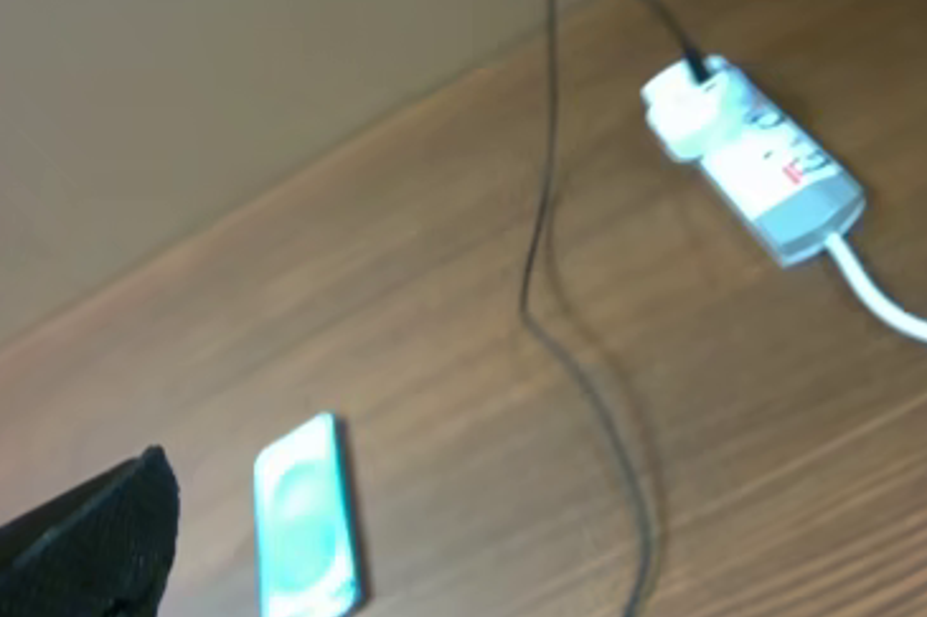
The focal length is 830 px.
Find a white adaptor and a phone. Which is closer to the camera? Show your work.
White adaptor: at (722, 128), depth ~ 55.8 cm
Phone: at (311, 590), depth ~ 50.1 cm
Compare the depths: 50.1 < 55.8
Closer: phone
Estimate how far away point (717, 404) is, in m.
0.475
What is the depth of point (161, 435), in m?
0.663
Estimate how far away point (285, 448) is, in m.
0.586
